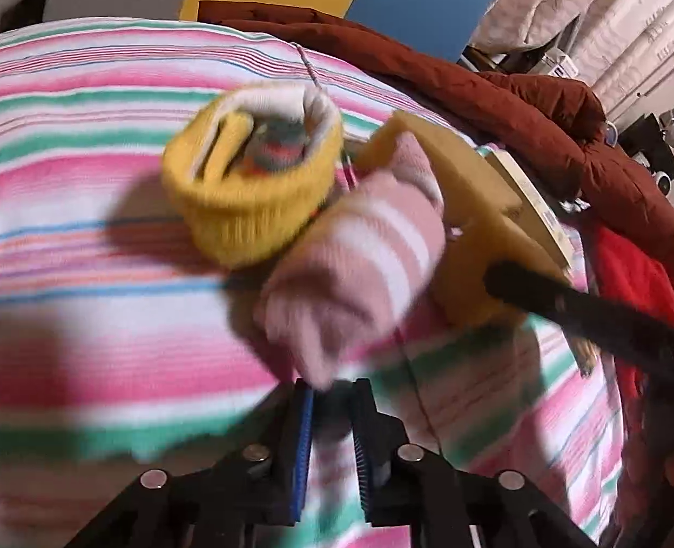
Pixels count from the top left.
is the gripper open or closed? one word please open
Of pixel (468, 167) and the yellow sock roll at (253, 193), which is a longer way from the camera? pixel (468, 167)
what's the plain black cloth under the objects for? the cloth isn't plain black, it's striped in white, pink, green and other colours.
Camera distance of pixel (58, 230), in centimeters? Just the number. 10.3
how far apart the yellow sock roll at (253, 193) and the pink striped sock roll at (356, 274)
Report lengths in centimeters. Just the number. 3.9
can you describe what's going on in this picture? a black gripper is reaching over a striped cloth with a few soft things on it, including a yellow knitted bundle shaped like a little basket, a pink and white rolled-up bundle and some tan sponge-like blocks. a rust-coloured padded fabric item lies along the far edge, with some clutter behind it.
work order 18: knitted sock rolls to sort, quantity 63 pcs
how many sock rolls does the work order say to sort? 63 pcs
